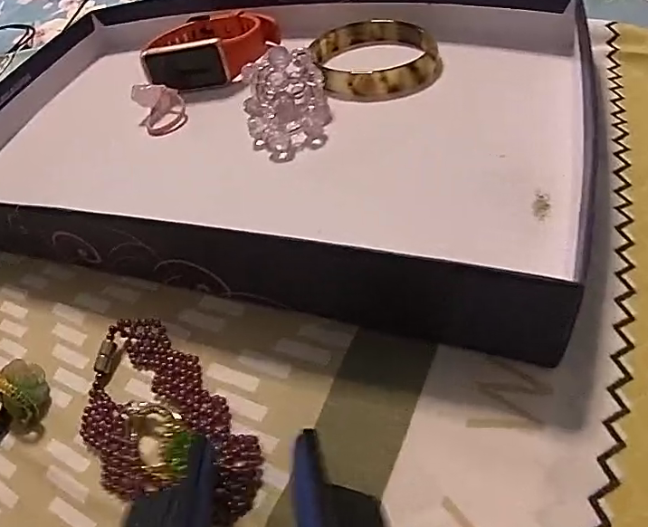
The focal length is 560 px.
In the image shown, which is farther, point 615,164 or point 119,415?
point 615,164

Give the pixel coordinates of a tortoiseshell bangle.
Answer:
(377, 61)

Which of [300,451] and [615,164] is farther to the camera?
[615,164]

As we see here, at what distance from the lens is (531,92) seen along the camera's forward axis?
0.714 ft

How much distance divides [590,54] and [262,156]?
5.31 inches

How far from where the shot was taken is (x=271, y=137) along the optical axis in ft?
0.730

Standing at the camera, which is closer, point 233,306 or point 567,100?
point 233,306

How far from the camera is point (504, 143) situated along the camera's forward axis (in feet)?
0.644

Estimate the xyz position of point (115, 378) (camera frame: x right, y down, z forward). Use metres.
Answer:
(-0.062, 0.034, 0.154)

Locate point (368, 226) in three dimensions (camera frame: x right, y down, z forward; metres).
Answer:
(0.014, -0.012, 0.178)

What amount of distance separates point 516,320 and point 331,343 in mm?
51

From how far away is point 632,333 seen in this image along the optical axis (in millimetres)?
135

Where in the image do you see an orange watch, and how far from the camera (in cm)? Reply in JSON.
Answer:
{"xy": [208, 48], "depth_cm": 24.5}

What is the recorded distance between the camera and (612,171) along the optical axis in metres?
0.179

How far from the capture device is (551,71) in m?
0.227

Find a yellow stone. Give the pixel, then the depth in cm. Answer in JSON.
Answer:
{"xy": [0, 404], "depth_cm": 15.4}

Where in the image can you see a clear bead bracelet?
[287, 114]

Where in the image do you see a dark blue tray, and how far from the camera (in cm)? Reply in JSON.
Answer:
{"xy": [264, 254], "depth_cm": 14.3}

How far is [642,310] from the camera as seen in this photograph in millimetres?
140

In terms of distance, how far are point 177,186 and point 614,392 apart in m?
0.170

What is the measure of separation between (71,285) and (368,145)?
122 mm

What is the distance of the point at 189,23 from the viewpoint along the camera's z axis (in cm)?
29.1

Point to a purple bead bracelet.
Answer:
(154, 414)
